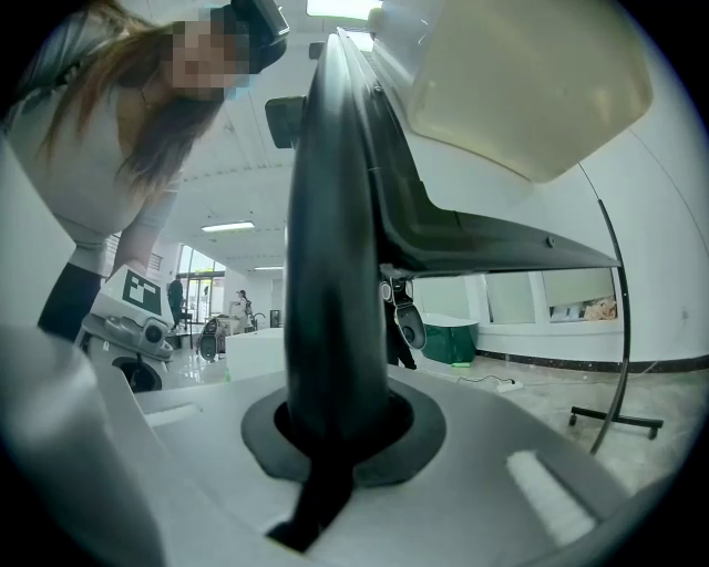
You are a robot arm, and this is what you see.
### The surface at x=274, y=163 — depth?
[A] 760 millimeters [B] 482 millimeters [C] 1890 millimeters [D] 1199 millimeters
C

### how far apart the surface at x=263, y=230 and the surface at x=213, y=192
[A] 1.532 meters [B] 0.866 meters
A

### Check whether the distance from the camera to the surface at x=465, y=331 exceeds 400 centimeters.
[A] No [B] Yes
A

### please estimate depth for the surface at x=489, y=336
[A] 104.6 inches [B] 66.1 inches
B

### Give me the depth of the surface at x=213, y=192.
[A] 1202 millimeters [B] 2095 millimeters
B

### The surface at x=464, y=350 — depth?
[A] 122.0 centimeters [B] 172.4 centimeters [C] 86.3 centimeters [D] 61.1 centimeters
B

